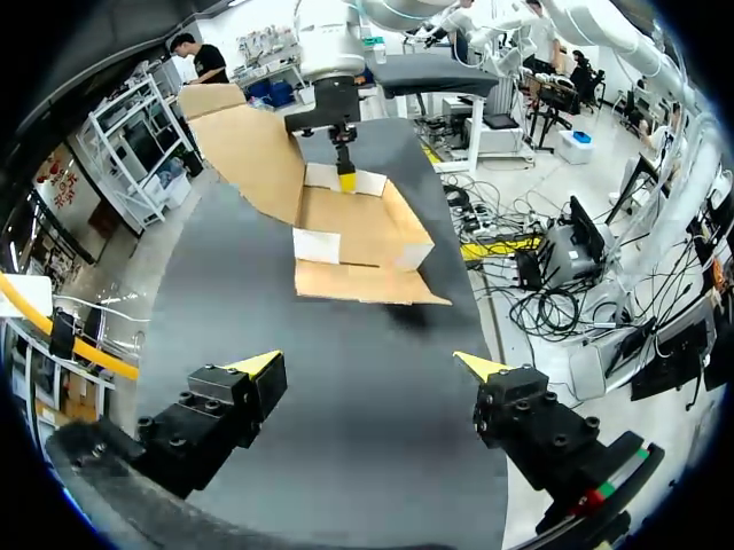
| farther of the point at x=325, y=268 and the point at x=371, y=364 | The point at x=371, y=364. |
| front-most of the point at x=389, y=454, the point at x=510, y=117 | The point at x=389, y=454. |
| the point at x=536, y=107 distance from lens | 1.35 m. |
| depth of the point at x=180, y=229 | 1.92 m. |
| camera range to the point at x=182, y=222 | 1.97 m. |
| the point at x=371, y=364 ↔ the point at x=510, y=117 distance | 2.07 m. |
